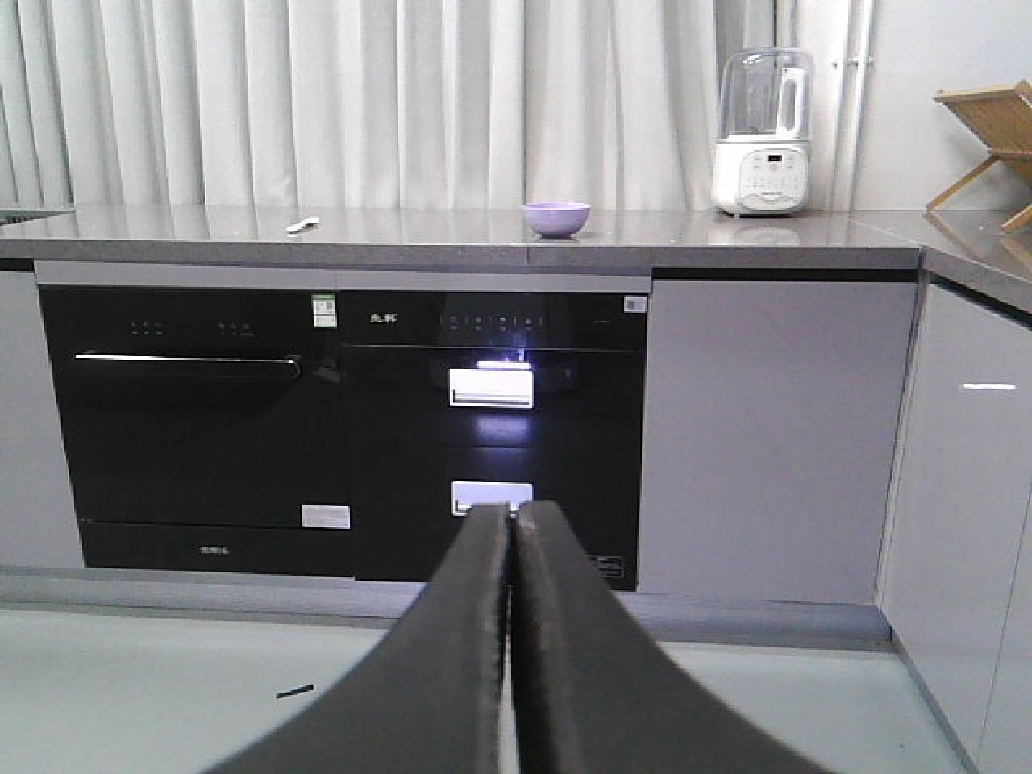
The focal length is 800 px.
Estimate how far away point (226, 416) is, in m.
1.609
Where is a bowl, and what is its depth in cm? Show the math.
Location: (560, 218)
Endpoints: (526, 220), (587, 220)
Size in pixels = 587 - 526 = 61 px
Real size ≈ 11.5 cm
Depth = focal length * real size / size in pixels = 800 * 11.5 / 61 = 150.8 cm
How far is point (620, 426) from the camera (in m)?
1.547
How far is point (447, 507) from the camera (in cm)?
163.1
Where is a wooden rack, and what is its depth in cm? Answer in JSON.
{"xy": [1003, 120], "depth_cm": 167.1}
